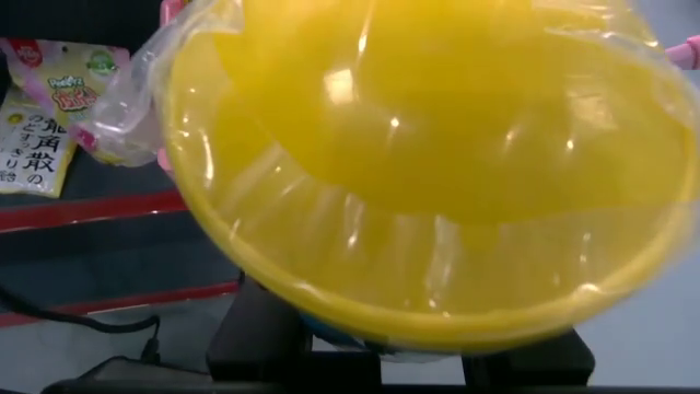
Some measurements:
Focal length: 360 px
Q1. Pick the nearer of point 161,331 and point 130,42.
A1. Point 130,42.

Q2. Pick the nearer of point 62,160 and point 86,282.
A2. Point 62,160.

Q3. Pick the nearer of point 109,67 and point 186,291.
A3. Point 109,67.

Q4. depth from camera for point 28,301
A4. Roughly 90.1 centimetres from the viewpoint.

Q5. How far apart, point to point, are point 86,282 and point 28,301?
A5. My estimate is 13.5 centimetres.

